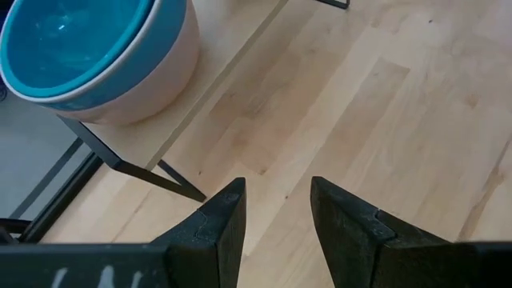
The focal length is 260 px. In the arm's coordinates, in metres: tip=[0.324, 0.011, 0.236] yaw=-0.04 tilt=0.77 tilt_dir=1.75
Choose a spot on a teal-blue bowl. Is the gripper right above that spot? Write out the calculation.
Teal-blue bowl: at (72, 40)
Spot straight below the gripper: (305, 234)
Gap right in the picture ≈ -0.188 m
Gap up in the picture ≈ 0.154 m
Picture right, in the arm's axes = (cos(yaw), sin(yaw)) = (cos(-0.04), sin(-0.04)) = (0.999, -0.040)
Picture up, in the arm's axes = (-sin(yaw), cos(yaw)) = (0.040, 0.999)
Move = gap right × picture right + gap up × picture up = -0.188 × (0.999, -0.040) + 0.154 × (0.040, 0.999) = (-0.182, 0.161) m
Goal = tip + move = (0.324, 0.011) + (-0.182, 0.161) = (0.142, 0.172) m
Distance to move = √((-0.182)² + 0.161²) = 0.243 m
Lined up (within 0.02 m)? 0.243 ≥ 0.02, so no
